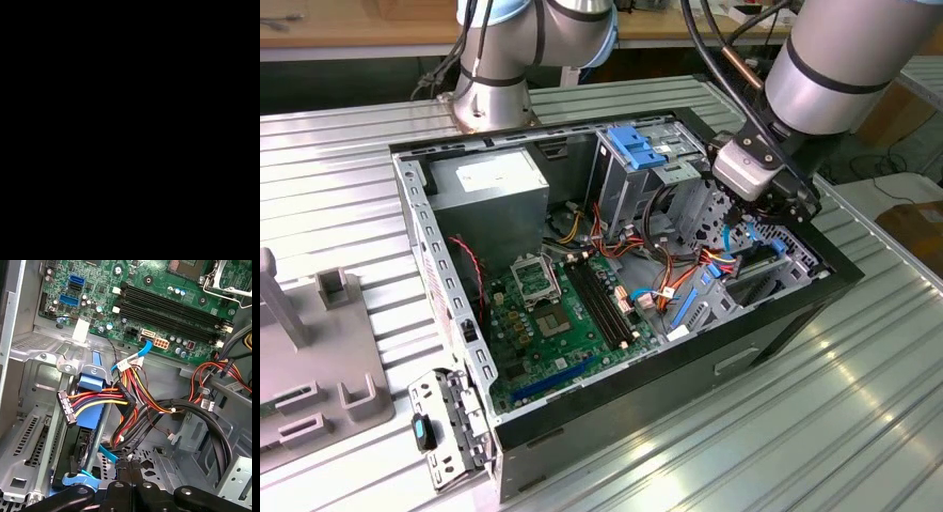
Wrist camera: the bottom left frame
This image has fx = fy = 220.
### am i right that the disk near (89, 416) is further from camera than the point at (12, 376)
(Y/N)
N

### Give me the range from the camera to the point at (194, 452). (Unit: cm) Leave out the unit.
32.0

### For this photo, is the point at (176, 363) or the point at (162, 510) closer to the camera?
point at (162, 510)

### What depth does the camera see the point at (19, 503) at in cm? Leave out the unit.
18.7

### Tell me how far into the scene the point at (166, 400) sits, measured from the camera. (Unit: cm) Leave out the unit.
29.3

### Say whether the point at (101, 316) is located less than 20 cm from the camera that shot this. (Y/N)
N

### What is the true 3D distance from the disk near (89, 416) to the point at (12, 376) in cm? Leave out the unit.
13.4

